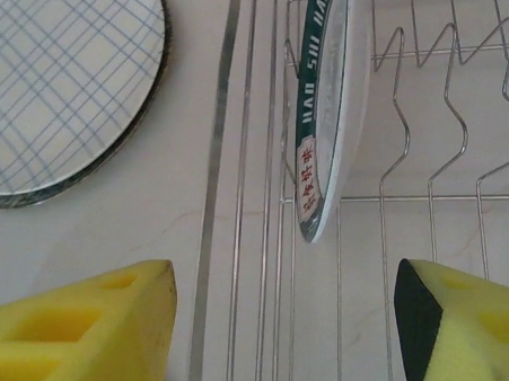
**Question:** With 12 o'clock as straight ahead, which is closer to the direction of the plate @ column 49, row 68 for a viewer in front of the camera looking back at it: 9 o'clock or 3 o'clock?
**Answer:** 3 o'clock.

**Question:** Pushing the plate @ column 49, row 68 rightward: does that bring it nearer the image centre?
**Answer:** Yes.

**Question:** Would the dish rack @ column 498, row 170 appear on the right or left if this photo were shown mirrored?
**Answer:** Left.

